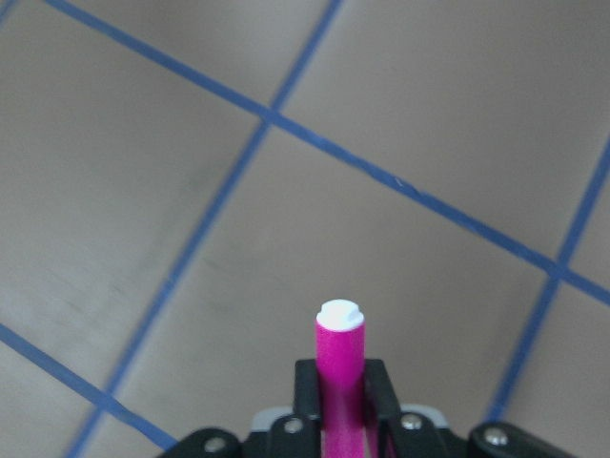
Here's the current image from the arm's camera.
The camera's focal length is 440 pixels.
How far from the camera would you say the surface at column 106, row 348 is, in inches? Leave out the unit.
Answer: 13
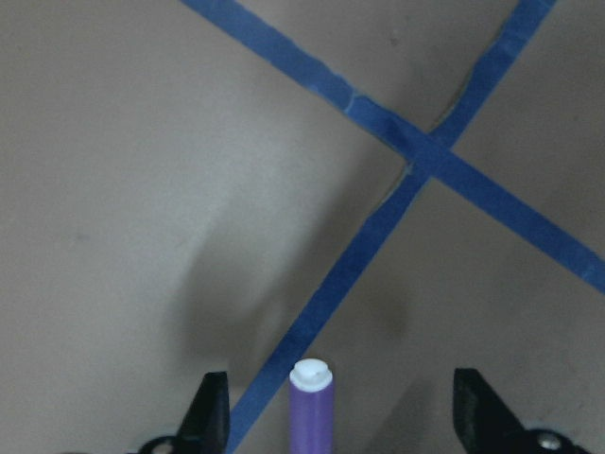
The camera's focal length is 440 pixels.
How far from the camera would you say the surface at column 267, row 309 is, in inches? Leave out the unit.
Answer: 6
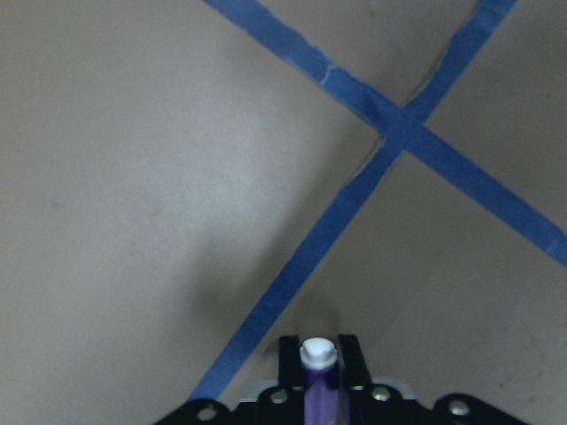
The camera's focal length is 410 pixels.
How far from the camera would you say the surface at column 157, row 314 is, in inches? Leave out the unit.
Answer: 6
